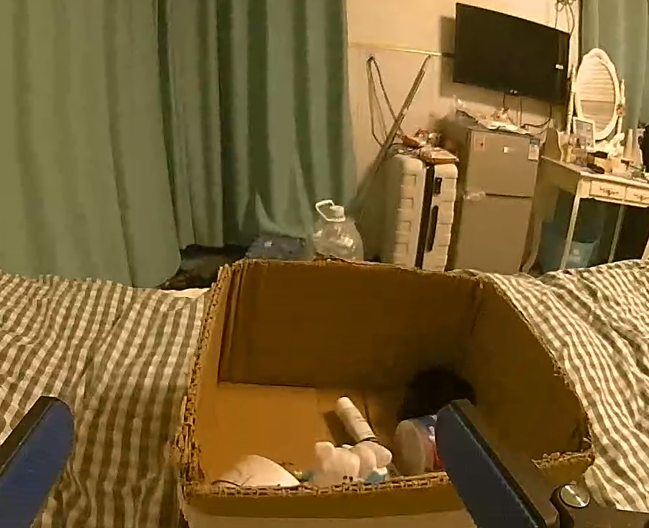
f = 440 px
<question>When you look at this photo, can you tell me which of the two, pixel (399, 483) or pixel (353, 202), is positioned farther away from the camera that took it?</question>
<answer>pixel (353, 202)</answer>
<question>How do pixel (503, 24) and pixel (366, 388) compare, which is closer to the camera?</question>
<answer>pixel (366, 388)</answer>
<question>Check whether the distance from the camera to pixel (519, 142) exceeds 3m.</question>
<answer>no</answer>
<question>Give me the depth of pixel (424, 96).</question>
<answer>2.17m</answer>
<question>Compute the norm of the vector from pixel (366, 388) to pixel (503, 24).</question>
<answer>2.29m</answer>
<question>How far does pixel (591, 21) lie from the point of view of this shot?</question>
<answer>2.01m</answer>
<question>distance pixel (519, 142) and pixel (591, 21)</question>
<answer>1.14m</answer>
